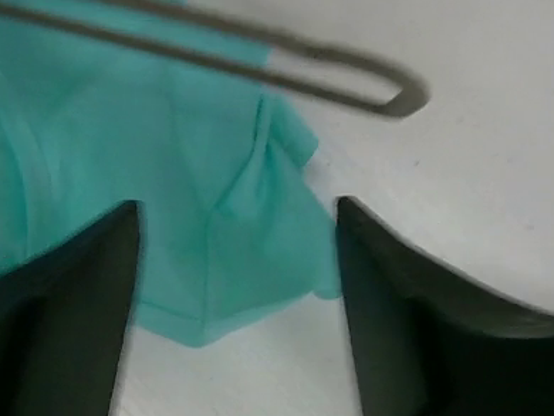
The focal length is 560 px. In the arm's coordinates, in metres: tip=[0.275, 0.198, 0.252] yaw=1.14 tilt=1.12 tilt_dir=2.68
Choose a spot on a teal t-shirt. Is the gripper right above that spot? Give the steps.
Teal t-shirt: at (102, 125)
Spot straight below the gripper: (233, 250)
Gap right in the picture ≈ -0.078 m
Gap up in the picture ≈ 0.073 m
Picture right, in the arm's axes = (cos(yaw), sin(yaw)) = (cos(1.14), sin(1.14)) = (0.418, 0.909)
Picture up, in the arm's axes = (-sin(yaw), cos(yaw)) = (-0.909, 0.418)
Move = gap right * picture right + gap up * picture up = -0.078 * (0.418, 0.909) + 0.073 * (-0.909, 0.418) = (-0.099, -0.040) m
Target = tip + move = (0.275, 0.198) + (-0.099, -0.040) = (0.176, 0.158) m
Length of the move = sqrt((-0.099)^2 + (-0.040)^2) = 0.107 m
Lined up (within 0.02 m)? 0.107 >= 0.02, so no
